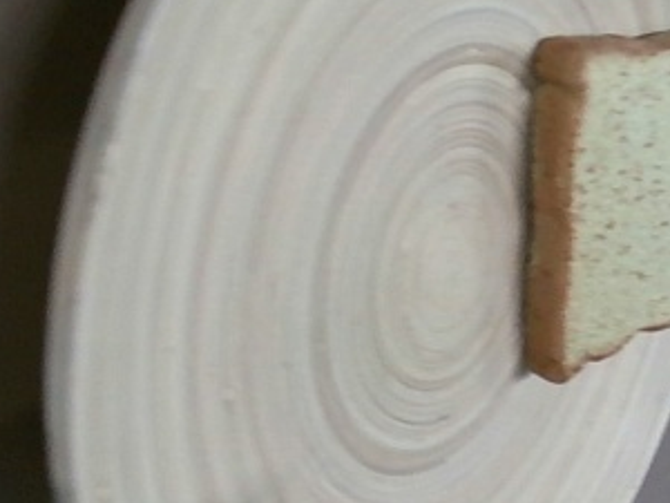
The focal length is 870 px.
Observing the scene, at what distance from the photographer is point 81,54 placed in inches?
6.74

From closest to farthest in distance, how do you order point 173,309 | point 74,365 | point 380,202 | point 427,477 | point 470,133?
point 74,365 < point 173,309 < point 380,202 < point 470,133 < point 427,477

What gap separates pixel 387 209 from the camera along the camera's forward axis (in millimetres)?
236

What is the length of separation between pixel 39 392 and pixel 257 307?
0.166 ft

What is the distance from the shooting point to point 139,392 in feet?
0.522

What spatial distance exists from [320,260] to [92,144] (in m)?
0.090

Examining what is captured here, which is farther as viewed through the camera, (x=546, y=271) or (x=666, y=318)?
(x=666, y=318)

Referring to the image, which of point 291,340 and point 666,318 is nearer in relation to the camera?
point 291,340

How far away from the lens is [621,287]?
300mm

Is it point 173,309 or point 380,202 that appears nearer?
point 173,309

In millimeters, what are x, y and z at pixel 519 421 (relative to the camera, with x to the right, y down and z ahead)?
(68, 63, 313)

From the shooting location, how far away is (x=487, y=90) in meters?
0.259

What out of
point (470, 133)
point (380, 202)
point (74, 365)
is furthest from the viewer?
point (470, 133)

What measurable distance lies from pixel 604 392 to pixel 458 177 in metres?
0.128

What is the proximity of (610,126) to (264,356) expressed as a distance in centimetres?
14.1

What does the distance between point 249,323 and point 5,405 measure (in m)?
0.054

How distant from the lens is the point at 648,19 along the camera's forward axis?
295 mm

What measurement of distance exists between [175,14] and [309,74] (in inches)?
2.13

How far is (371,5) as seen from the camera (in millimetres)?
205

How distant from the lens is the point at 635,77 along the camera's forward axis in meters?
0.273

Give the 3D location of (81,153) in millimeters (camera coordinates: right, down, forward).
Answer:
(-39, -15, 137)

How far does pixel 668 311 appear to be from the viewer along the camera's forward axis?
31.9 cm

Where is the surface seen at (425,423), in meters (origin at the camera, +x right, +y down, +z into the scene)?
(0.029, 0.055, 0.274)
